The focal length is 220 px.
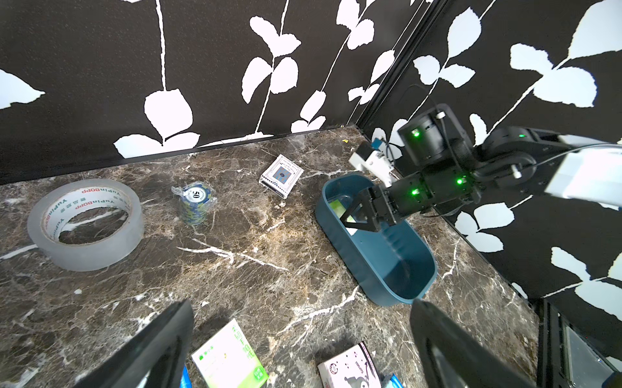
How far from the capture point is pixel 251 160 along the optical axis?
485 mm

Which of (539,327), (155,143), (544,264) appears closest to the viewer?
(155,143)

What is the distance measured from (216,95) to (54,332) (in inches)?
14.62

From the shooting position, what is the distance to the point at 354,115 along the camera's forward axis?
0.81 m

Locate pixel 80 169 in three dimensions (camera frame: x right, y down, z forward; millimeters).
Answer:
(-343, -26, 331)

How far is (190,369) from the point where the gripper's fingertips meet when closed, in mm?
248

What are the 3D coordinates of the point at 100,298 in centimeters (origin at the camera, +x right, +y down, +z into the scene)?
(-23.7, 12.0, 25.1)

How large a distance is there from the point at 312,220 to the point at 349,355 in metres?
0.22

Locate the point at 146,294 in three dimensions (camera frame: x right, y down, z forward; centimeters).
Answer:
(-19.8, 12.4, 27.1)

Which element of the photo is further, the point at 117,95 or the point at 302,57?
the point at 302,57

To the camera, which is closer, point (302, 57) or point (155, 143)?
point (155, 143)

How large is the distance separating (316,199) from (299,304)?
21.4 cm

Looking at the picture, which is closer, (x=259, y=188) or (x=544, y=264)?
(x=259, y=188)

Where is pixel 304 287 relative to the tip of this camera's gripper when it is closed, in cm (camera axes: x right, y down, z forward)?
(-0.3, 10.3, 26.1)

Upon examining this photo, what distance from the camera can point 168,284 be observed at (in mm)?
286

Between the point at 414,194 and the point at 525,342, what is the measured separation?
1.542 ft

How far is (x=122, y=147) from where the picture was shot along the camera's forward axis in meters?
0.38

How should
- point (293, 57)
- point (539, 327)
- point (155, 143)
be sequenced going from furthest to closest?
point (539, 327) > point (293, 57) > point (155, 143)

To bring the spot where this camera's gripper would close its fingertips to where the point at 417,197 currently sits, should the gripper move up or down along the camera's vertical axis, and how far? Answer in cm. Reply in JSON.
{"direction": "up", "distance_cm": 3.7}

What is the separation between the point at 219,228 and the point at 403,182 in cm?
30.8

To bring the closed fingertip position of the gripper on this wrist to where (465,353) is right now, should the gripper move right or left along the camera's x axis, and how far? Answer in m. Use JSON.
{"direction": "right", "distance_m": 0.050}

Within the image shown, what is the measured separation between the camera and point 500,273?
67.6 centimetres

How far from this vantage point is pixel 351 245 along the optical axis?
37.8 cm

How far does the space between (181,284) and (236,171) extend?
220mm

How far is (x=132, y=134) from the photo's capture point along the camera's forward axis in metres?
0.37

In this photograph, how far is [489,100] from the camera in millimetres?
585

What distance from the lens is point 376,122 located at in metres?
0.83
